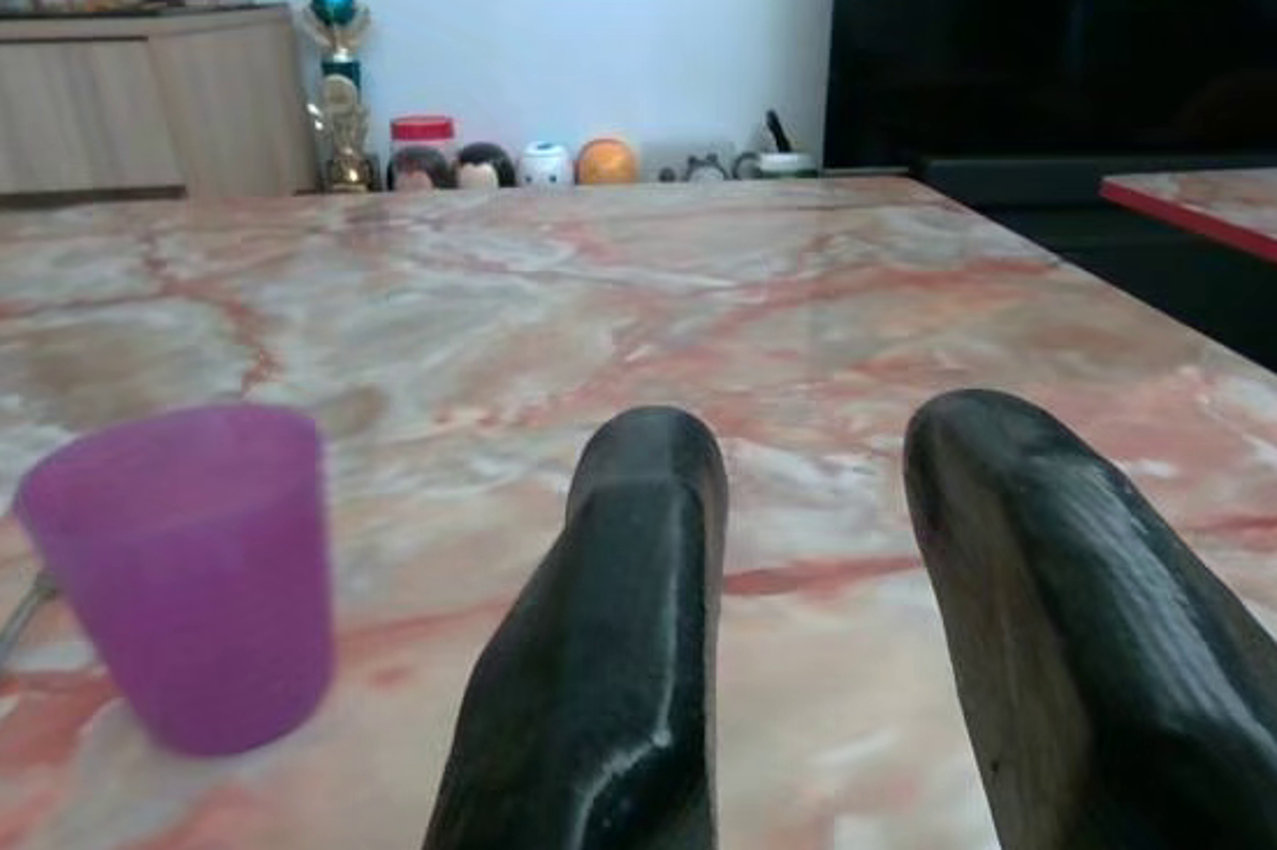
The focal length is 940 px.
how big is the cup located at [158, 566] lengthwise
97 mm
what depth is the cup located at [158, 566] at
227 mm
